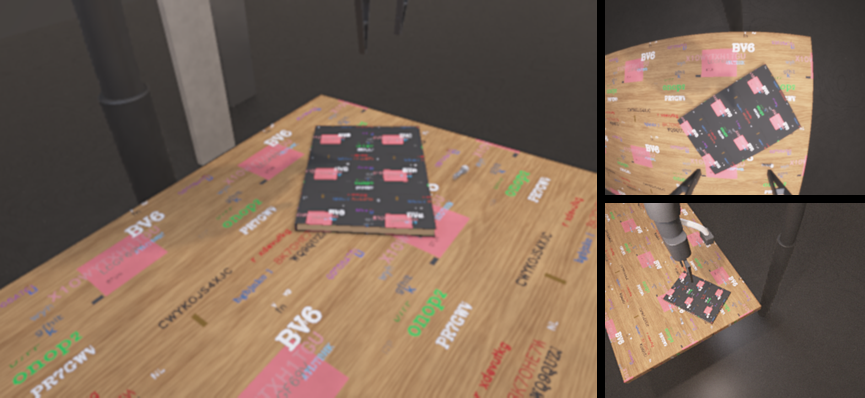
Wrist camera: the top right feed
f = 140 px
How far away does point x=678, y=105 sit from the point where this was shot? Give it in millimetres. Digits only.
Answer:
299
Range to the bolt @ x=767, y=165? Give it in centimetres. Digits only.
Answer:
28.4
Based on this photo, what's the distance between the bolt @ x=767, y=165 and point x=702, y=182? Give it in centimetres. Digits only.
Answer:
16.9
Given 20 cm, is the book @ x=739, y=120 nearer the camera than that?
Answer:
no
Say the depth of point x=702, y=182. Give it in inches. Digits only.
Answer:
12.0
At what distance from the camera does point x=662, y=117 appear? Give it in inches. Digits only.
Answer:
11.9
